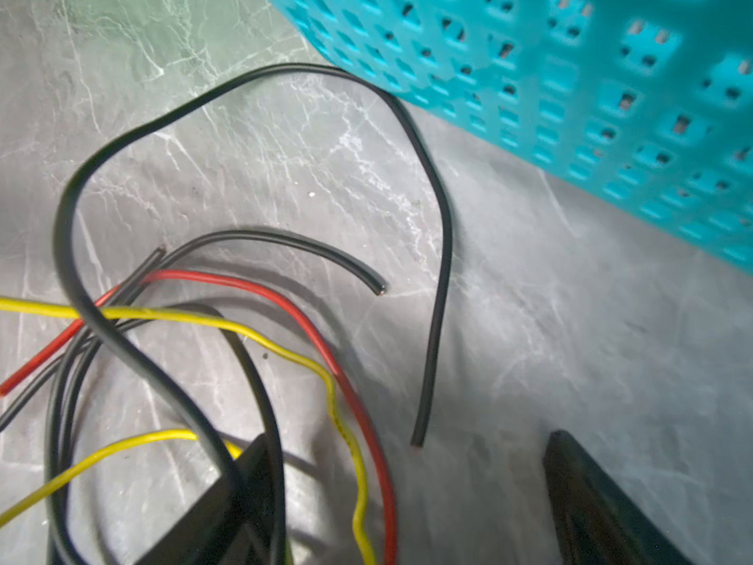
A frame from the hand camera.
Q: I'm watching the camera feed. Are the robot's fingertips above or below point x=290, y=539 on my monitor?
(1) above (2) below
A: 1
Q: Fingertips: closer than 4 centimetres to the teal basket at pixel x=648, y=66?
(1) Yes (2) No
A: 2
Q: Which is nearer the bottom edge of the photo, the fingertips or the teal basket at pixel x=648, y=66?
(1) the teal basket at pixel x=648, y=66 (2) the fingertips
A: 2
